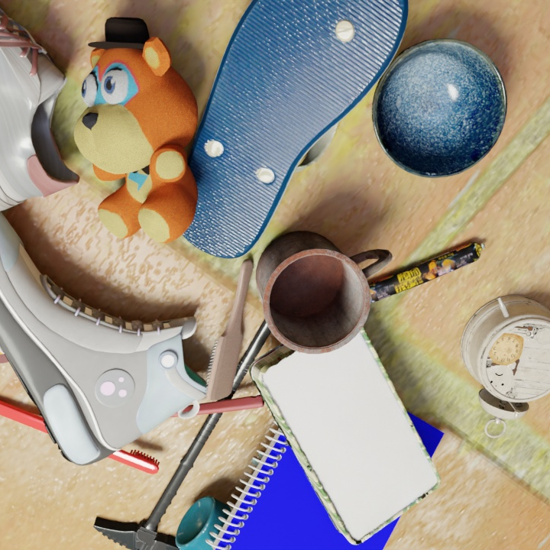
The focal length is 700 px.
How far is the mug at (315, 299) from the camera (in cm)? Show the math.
Opposite edges: (259, 259), (391, 259)
Actual span across the view ≈ 11.8 cm
Span in the image = 391 - 259 = 132 px
Depth = focal length × actual span / span in the image = 700 × 11.8 / 132 = 62.6 cm
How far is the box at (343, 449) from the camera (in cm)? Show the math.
Opposite edges: (281, 347), (380, 530)
Actual span across the view ≈ 20.3 cm
Span in the image = √((380 - 281)² + (530 - 347)²) = 208 px
Depth = focal length × actual span / span in the image = 700 × 20.3 / 208 = 68.3 cm
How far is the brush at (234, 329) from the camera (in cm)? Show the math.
Opposite edges: (249, 258), (214, 401)
Actual span across the view ≈ 14.0 cm
Span in the image = √((249 - 214)² + (401 - 258)²) = 147 px
Depth = focal length × actual span / span in the image = 700 × 14.0 / 147 = 66.7 cm
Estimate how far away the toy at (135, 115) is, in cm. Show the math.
Opposite edges: (131, 18), (131, 236)
Actual span across the view ≈ 17.6 cm
Span in the image = 236 - 18 = 218 px
Depth = focal length × actual span / span in the image = 700 × 17.6 / 218 = 56.5 cm
